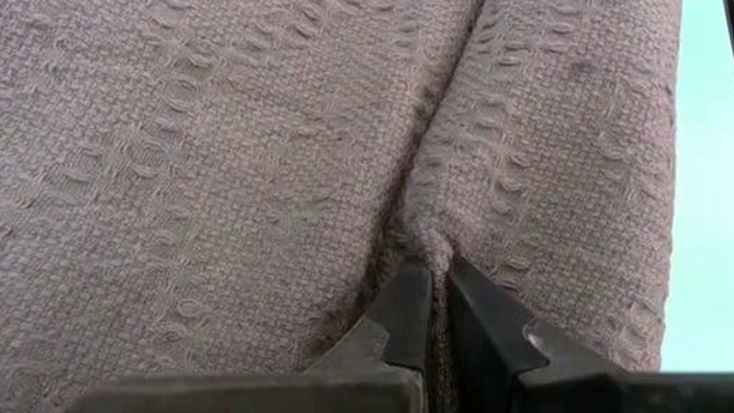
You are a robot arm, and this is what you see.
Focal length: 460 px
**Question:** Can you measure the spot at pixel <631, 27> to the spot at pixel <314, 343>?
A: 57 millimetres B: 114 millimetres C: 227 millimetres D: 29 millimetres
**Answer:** B: 114 millimetres

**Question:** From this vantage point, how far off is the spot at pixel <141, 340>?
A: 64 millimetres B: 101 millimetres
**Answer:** B: 101 millimetres

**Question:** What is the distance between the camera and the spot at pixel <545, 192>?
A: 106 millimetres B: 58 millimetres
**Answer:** A: 106 millimetres

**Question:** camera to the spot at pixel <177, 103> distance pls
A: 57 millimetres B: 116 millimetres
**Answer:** B: 116 millimetres

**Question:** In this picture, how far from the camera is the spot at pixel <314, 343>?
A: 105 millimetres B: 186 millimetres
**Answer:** A: 105 millimetres

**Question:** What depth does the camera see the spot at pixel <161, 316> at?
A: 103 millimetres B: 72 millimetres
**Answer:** A: 103 millimetres

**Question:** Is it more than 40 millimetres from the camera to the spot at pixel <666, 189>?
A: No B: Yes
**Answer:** B: Yes

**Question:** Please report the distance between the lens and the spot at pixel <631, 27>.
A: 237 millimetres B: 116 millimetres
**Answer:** B: 116 millimetres

